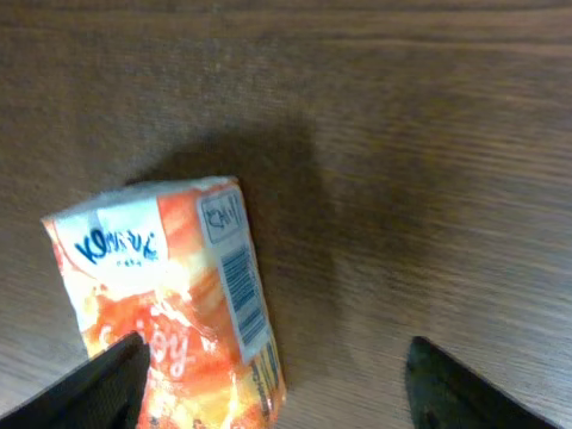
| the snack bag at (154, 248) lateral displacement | Left by 3.0cm. |
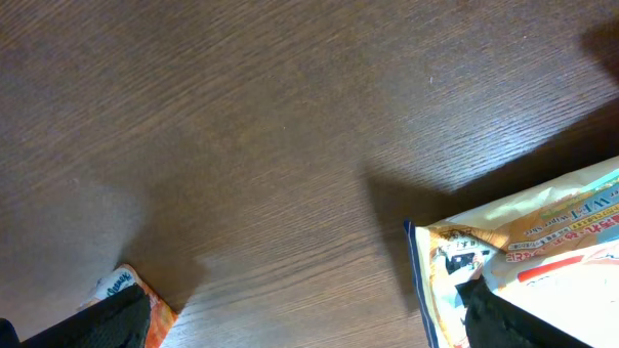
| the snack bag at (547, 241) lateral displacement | Right by 15.6cm. |
